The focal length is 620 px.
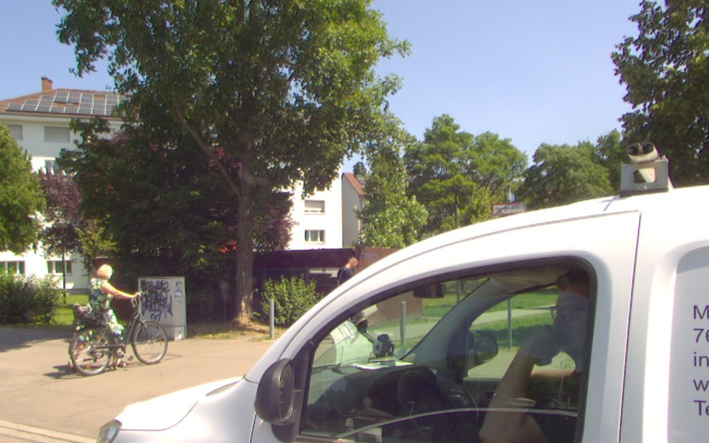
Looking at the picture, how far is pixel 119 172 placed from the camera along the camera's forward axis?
16.0m

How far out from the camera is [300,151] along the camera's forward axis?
53.1 feet

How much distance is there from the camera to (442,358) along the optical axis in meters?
3.36

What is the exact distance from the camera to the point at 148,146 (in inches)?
676

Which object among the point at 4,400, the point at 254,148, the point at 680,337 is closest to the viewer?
the point at 680,337

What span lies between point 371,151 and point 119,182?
290 inches

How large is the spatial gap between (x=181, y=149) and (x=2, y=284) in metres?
7.17

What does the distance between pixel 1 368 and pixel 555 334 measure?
33.8 ft

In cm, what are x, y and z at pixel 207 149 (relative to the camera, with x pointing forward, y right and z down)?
(1565, -371, -172)

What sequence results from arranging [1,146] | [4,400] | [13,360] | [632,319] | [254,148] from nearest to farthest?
[632,319] → [4,400] → [13,360] → [254,148] → [1,146]

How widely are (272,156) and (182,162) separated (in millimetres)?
2237

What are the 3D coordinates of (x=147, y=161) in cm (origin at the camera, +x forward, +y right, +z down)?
(1645, -550, -151)

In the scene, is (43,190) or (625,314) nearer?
(625,314)

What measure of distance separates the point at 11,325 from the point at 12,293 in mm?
1586

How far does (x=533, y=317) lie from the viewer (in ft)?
5.92

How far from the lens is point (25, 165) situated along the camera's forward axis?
99.6ft

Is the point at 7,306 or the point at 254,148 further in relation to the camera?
the point at 7,306

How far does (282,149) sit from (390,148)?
3.03 m

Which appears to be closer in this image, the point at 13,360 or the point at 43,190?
the point at 13,360

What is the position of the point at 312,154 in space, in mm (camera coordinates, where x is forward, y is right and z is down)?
(16517, -1132, -1645)

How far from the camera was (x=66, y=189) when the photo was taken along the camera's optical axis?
35918 millimetres

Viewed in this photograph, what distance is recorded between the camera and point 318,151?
49.3 ft

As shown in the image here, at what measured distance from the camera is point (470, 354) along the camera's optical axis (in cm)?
331
